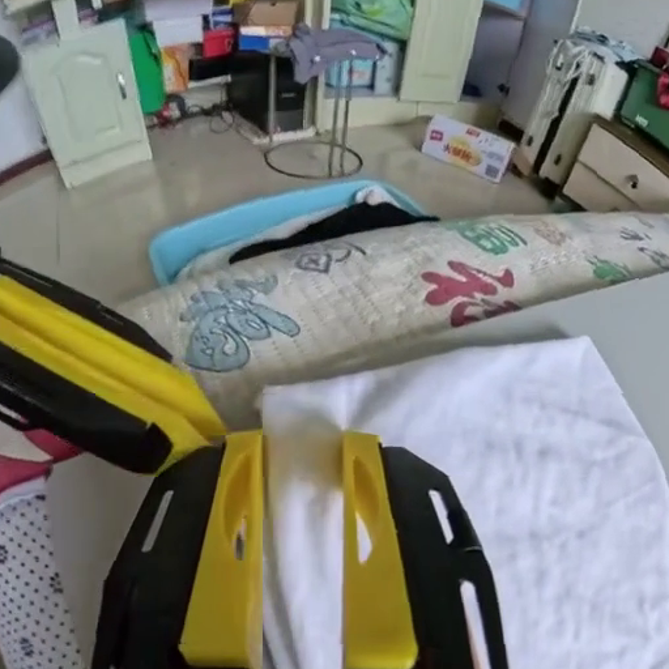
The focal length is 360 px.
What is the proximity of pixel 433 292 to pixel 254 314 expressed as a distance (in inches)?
6.27

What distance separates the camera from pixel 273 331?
0.926ft

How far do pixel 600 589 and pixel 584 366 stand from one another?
17.9cm

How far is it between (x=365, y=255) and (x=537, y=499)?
26.3 centimetres

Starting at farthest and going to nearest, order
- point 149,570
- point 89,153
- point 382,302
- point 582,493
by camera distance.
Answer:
point 89,153, point 382,302, point 582,493, point 149,570

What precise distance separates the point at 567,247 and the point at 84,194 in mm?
2178

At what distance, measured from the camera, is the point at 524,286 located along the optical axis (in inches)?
14.38

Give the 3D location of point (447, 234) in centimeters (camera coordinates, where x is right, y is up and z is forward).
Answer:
(13.2, 12.2, 43.1)

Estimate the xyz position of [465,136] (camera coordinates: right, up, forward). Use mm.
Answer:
(747, 1171, 1969)

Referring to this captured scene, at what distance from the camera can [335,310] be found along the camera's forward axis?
30.0cm

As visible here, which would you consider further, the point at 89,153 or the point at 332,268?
the point at 89,153

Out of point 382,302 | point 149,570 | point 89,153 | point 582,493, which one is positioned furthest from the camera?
point 89,153

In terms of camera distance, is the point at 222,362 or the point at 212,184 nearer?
the point at 222,362

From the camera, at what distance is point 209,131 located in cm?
217.8

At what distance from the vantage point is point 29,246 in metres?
1.45

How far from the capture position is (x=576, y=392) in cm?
26.0

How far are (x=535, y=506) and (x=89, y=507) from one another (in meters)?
0.28

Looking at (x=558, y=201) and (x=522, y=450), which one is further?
(x=558, y=201)

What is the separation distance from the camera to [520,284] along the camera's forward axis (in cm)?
36.7

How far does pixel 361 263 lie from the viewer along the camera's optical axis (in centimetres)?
35.4

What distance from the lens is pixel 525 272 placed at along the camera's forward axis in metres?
0.38

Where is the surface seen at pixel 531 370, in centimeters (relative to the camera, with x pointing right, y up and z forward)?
(14.6, -1.9, 25.3)

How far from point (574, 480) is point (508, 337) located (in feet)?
0.43
